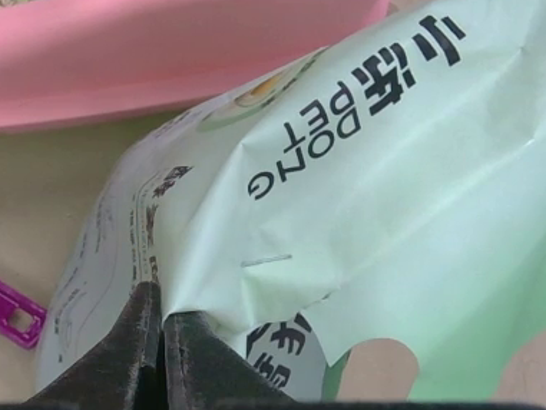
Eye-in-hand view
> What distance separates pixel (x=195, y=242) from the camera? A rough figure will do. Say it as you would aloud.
thirteen centimetres
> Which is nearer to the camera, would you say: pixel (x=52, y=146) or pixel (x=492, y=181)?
pixel (x=492, y=181)
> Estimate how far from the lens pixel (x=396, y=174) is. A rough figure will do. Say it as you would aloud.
fifteen centimetres
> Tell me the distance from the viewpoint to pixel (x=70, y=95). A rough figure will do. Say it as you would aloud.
twenty-seven centimetres
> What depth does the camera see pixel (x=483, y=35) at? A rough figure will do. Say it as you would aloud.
sixteen centimetres
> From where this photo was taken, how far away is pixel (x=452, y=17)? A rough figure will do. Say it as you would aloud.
sixteen centimetres
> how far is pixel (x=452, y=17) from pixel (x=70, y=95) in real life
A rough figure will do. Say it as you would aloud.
eighteen centimetres
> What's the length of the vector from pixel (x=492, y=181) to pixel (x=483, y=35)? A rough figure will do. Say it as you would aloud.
four centimetres
